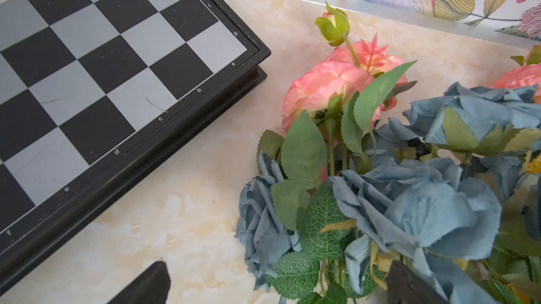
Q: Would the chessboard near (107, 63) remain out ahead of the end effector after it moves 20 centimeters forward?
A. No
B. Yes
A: A.
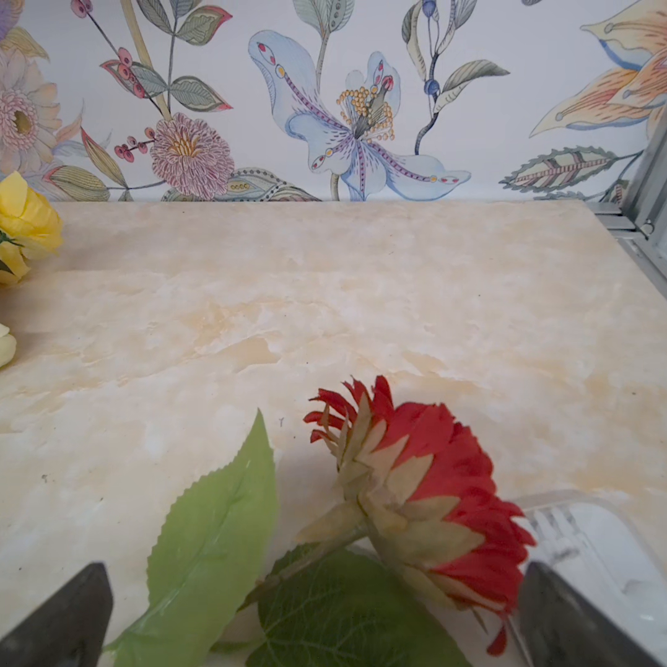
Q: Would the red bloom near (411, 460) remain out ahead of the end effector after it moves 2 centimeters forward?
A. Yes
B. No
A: A.
